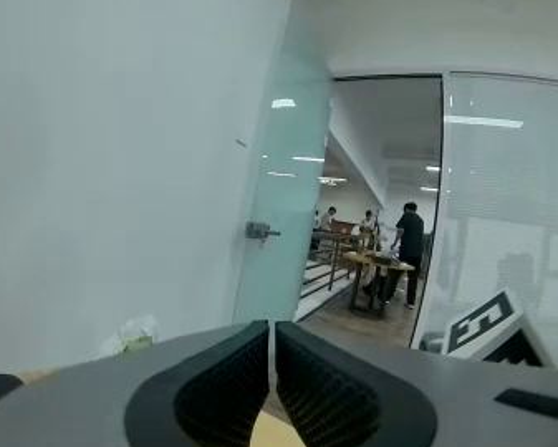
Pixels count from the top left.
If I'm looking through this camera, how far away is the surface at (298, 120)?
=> ~1.49m
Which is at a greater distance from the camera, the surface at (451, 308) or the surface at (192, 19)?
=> the surface at (451, 308)
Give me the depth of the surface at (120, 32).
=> ~0.54m
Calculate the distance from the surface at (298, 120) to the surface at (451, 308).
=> ~1.58m
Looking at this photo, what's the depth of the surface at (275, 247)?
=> ~1.46m
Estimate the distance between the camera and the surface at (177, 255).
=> ~0.94m
